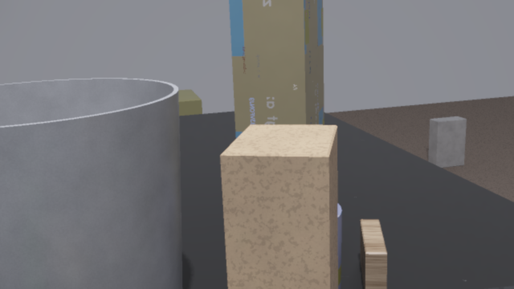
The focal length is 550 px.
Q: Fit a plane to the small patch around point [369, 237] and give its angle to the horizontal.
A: 0 degrees
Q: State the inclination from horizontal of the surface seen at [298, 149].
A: 0 degrees
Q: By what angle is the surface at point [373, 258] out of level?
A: 90 degrees
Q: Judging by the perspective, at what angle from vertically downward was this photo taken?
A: 76 degrees
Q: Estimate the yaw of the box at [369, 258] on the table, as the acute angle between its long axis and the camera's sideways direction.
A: 83 degrees
